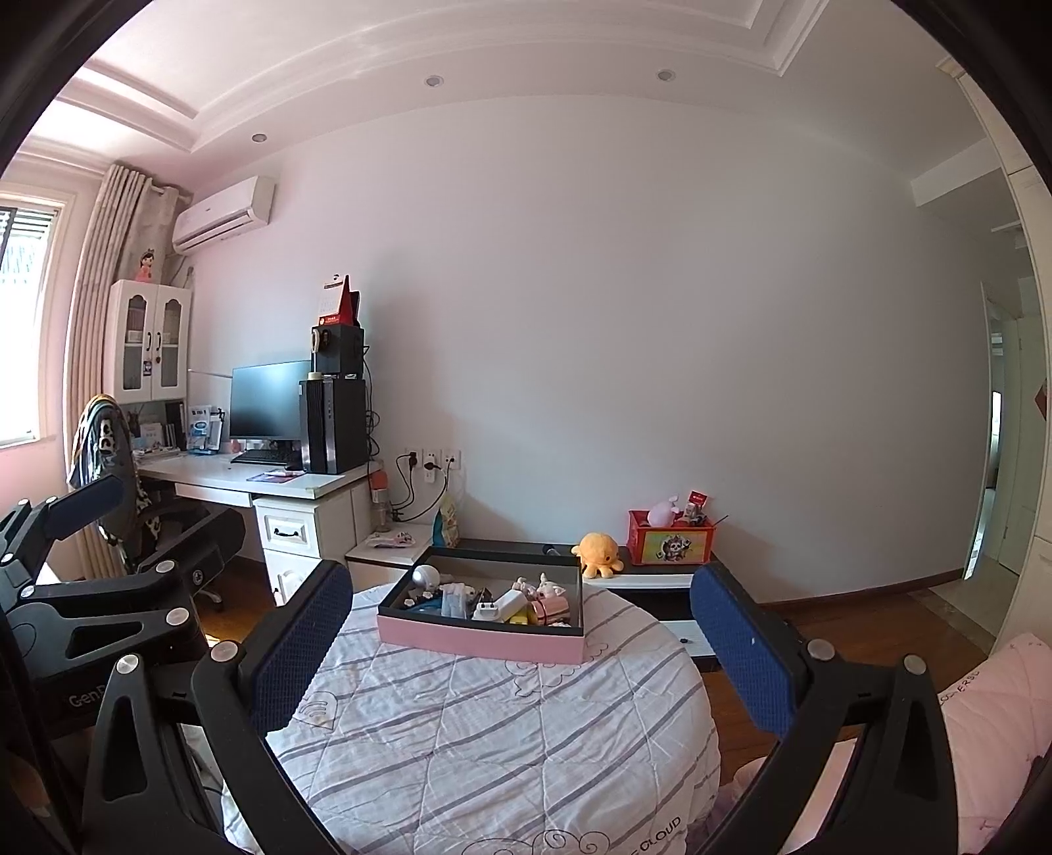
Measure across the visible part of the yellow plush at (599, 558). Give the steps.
Physical size ≈ 18.2 cm
Edge pixels: (588, 533), (608, 578)
Apparent size = sqrt((608 - 588)^2 + (578 - 533)^2) = 49 px
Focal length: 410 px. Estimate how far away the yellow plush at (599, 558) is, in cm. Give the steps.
Distance from the camera = focal length * physical size / apparent size = 410 * 18.2 / 49 = 152.3 cm
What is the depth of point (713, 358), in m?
1.566
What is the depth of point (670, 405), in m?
1.611
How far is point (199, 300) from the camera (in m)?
1.838
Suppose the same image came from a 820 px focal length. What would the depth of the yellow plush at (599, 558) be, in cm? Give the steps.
Distance from the camera = focal length * physical size / apparent size = 820 * 18.2 / 49 = 304.6 cm
